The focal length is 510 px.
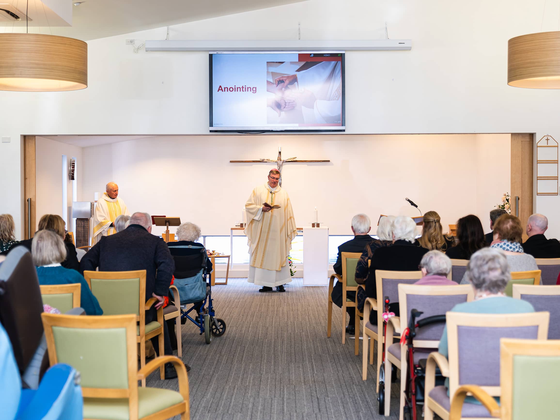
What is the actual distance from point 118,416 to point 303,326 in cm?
353

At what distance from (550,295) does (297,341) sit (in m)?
2.73

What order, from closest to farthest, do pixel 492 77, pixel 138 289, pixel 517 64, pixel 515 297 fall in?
pixel 515 297, pixel 138 289, pixel 517 64, pixel 492 77

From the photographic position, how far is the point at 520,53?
4.11m

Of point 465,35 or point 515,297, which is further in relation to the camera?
point 465,35

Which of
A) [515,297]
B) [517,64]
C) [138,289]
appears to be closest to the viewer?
[515,297]

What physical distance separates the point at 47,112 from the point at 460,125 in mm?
5345

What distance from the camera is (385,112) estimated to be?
667cm

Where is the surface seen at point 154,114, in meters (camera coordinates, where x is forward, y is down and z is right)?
(6.67, -1.25, -1.63)

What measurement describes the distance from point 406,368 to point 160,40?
5.34m

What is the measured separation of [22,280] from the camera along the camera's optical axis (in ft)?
4.30

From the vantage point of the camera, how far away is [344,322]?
4.67 metres

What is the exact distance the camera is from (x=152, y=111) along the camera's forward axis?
667 centimetres

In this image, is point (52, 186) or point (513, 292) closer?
point (513, 292)

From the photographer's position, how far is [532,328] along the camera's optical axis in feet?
6.38

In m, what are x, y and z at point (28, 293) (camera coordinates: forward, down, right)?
(1.34, 0.22, -0.66)

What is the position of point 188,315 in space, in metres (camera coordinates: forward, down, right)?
(5.50, 1.12, -0.98)

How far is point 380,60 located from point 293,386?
453 cm

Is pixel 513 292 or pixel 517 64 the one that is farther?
pixel 517 64

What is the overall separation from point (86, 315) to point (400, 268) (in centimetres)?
210

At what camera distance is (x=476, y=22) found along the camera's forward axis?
6.67 m

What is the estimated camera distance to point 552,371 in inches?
64.0

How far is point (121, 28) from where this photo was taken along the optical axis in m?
6.48
